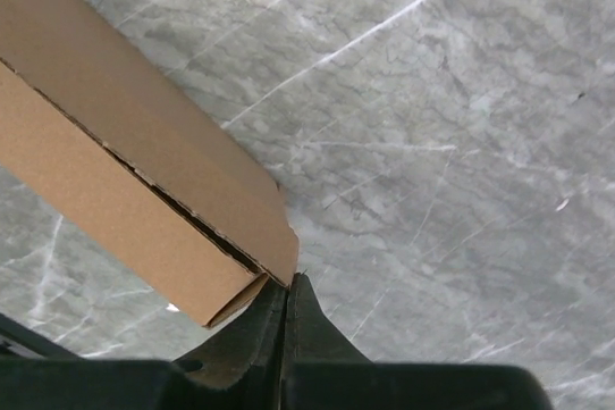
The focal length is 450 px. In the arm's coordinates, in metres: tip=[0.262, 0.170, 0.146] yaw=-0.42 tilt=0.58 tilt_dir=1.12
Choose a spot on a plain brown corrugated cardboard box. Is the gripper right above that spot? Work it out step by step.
Plain brown corrugated cardboard box: at (42, 84)
Going straight down, the gripper lands at: (294, 195)
Gap right in the picture: about -0.067 m
Gap up in the picture: about 0.064 m
Picture right, in the arm's axes = (cos(yaw), sin(yaw)) = (cos(-0.42), sin(-0.42)) = (0.913, -0.408)
Picture up, in the arm's axes = (-sin(yaw), cos(yaw)) = (0.408, 0.913)
Move = gap right * picture right + gap up * picture up = -0.067 * (0.913, -0.408) + 0.064 * (0.408, 0.913) = (-0.035, 0.086) m
Target = tip + move = (0.262, 0.170) + (-0.035, 0.086) = (0.227, 0.256) m
Length of the move = sqrt((-0.035)^2 + 0.086^2) = 0.093 m
Lined up (within 0.02 m)? 0.093 >= 0.02, so no
